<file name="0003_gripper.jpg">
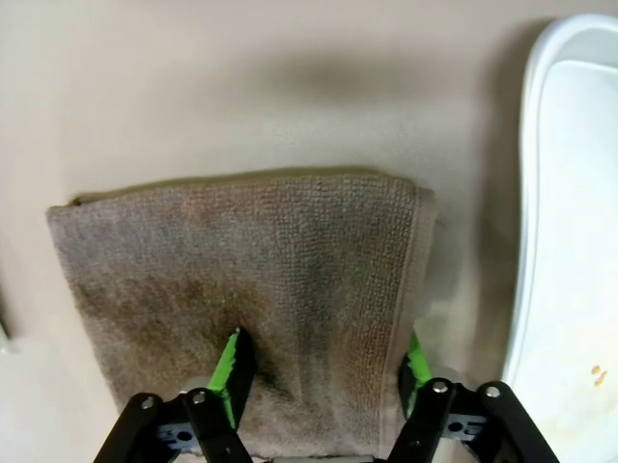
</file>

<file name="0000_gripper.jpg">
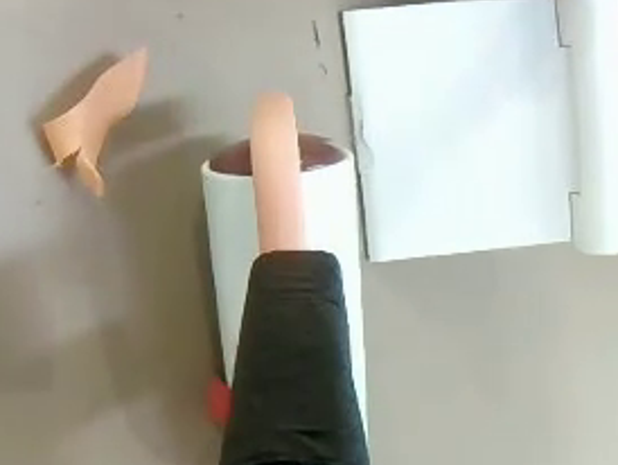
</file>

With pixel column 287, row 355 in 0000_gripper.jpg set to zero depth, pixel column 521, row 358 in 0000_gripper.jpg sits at 13.4 inches.
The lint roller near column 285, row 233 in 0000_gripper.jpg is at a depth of 7.1 inches.
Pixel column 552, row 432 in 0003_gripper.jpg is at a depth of 6.5 inches.
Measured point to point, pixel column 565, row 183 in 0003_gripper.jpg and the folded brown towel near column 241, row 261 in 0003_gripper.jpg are 5.3 inches apart.
